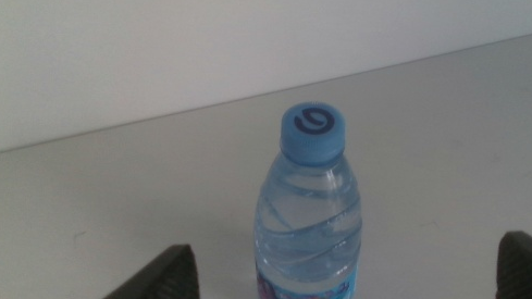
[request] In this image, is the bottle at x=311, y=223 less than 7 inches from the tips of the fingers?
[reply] yes
